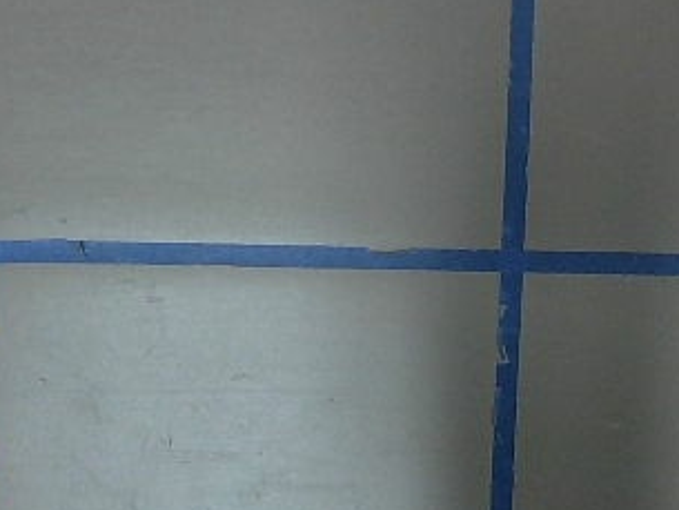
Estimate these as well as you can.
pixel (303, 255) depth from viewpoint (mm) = 457
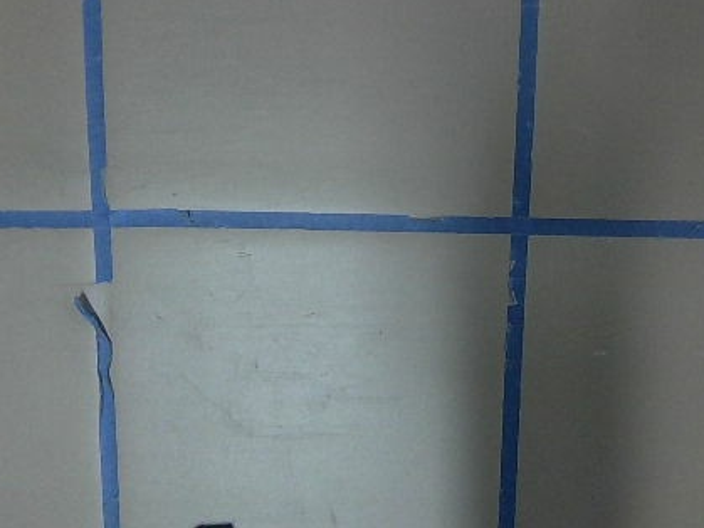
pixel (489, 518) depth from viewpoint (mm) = 471
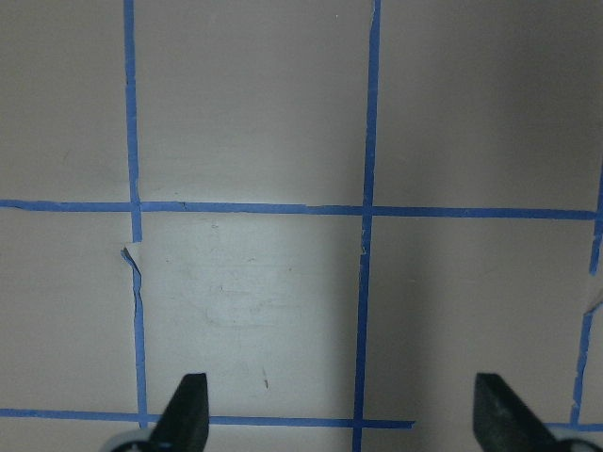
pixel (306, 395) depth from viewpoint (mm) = 484
